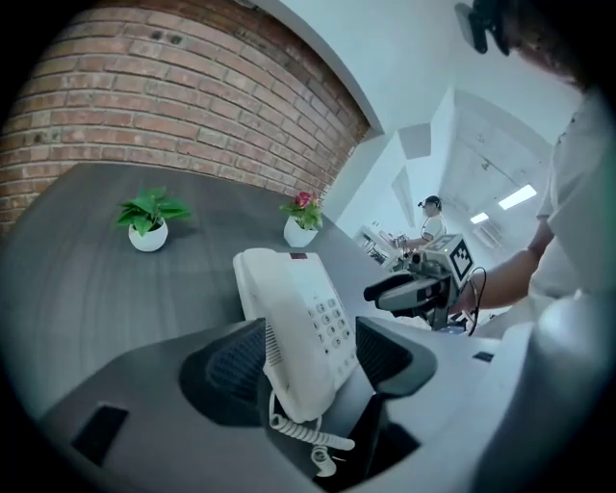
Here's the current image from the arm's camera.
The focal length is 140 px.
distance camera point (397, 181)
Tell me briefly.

The camera sees point (397, 181) at a depth of 1487 millimeters.

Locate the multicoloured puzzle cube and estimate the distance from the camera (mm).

This image doesn't seem to have a multicoloured puzzle cube in it.

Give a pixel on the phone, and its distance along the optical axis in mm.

(298, 308), 157 millimeters

